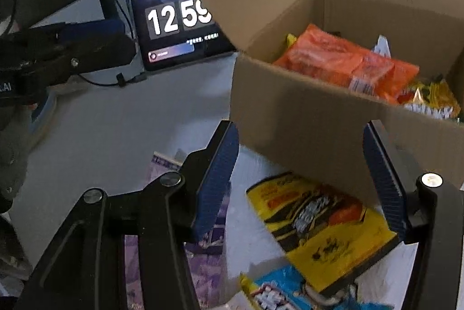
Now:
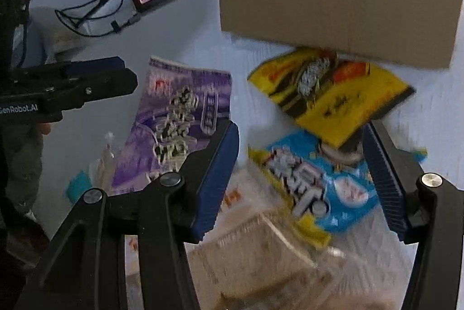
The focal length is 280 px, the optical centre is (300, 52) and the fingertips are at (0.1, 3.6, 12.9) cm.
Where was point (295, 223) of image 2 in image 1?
out of view
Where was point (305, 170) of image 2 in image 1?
[288, 309]
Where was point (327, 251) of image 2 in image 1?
out of view
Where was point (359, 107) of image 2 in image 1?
[347, 257]
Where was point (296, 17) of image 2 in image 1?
[304, 153]
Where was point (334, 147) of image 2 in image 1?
[316, 290]
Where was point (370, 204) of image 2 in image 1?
out of view
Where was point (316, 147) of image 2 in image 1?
[300, 286]
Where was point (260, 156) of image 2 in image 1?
[250, 287]
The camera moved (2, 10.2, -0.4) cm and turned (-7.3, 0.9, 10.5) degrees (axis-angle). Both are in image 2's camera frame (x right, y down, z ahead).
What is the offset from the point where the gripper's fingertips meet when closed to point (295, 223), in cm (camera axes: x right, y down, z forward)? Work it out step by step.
In image 1: out of view, so can't triangulate
Depth ≈ 15.1 cm
Right of the camera ≈ -0.3 cm
Down from the camera ≈ 10.6 cm
Offset = (right, down, depth) - fingertips = (-0.3, 10.6, 15.1) - (0.1, 3.6, 12.9) = (-0.4, 7.0, 2.2) cm
Between the fingers? no
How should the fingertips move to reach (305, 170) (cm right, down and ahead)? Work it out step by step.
In image 1: (288, 309)
Lens distortion: too large to triangulate
Depth ≈ 18.4 cm
Right of the camera ≈ 0.4 cm
Down from the camera ≈ 8.3 cm
Offset = (right, down, depth) - fingertips = (0.4, 8.3, 18.4) - (0.1, 3.6, 12.9) = (0.3, 4.7, 5.5) cm
Between the fingers? no
